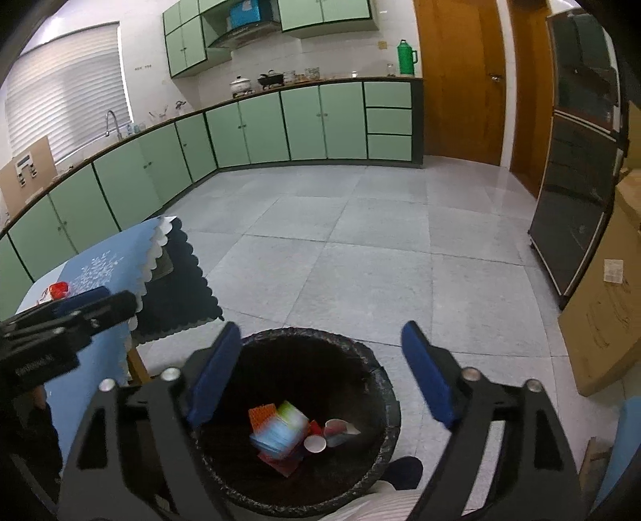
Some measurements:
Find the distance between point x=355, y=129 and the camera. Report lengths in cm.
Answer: Roughly 177.8 cm.
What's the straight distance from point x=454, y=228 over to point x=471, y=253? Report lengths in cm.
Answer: My estimate is 21.2 cm.
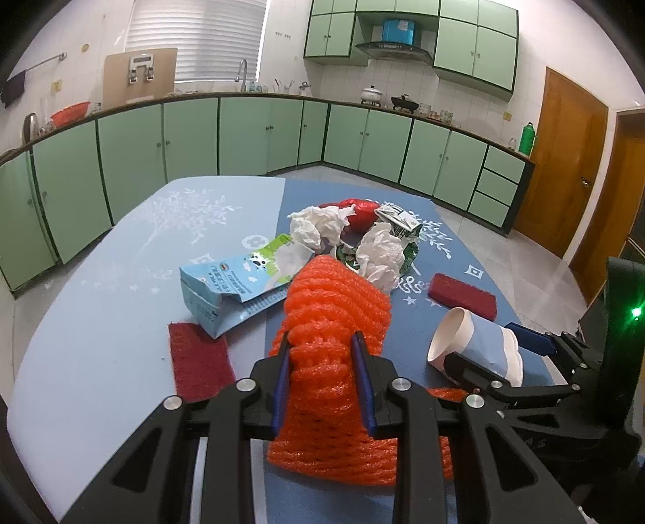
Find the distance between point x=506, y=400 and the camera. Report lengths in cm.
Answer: Roughly 8.8 cm.
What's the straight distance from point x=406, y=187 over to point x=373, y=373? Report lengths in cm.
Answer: My estimate is 241.5 cm.
